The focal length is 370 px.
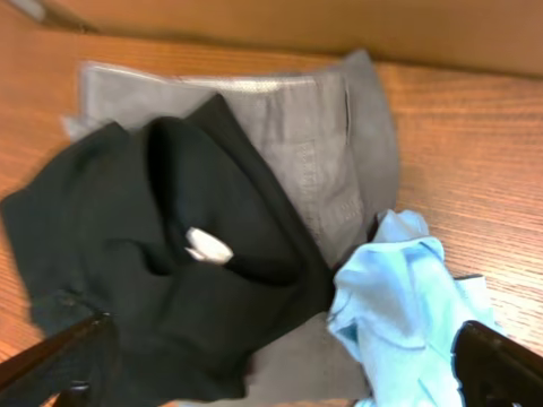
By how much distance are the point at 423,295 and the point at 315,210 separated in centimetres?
10.0

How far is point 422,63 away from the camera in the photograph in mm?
314

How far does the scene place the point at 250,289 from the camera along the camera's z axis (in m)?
0.227

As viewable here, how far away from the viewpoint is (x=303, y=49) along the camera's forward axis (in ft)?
1.155

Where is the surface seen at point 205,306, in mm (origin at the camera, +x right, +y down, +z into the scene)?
(-42, 66, 237)

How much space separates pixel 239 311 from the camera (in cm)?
23.1

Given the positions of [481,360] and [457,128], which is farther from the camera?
[457,128]

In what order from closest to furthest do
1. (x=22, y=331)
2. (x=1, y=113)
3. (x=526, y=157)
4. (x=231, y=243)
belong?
(x=231, y=243) → (x=526, y=157) → (x=22, y=331) → (x=1, y=113)

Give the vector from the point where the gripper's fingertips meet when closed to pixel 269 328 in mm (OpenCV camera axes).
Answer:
(-4, 47, 143)

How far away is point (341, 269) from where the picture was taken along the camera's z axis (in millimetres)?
222

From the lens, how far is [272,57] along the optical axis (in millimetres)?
373

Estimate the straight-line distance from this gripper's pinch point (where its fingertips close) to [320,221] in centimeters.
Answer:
16.1

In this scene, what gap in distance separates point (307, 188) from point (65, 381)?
0.197 meters

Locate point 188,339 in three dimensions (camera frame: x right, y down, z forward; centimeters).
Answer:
(-5.4, 8.9, 24.3)

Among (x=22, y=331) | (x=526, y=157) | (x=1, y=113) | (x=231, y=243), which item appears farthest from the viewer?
(x=1, y=113)

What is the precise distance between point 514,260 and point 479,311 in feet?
0.155

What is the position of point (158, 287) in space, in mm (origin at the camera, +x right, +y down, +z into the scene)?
(-71, 53, 236)

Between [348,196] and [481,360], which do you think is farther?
[348,196]

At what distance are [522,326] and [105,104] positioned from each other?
1.165ft

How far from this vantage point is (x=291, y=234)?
240mm

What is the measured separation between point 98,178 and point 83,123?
0.089 metres

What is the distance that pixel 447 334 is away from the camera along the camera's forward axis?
0.837 feet

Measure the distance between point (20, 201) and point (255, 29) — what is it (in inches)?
9.31

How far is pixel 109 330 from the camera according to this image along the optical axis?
0.095 m

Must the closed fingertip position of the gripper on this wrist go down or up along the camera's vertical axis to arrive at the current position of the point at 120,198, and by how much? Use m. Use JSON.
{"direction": "up", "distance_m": 0.037}

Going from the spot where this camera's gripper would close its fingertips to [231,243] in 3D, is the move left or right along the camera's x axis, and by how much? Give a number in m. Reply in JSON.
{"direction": "left", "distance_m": 0.030}

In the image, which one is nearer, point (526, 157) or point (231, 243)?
point (231, 243)
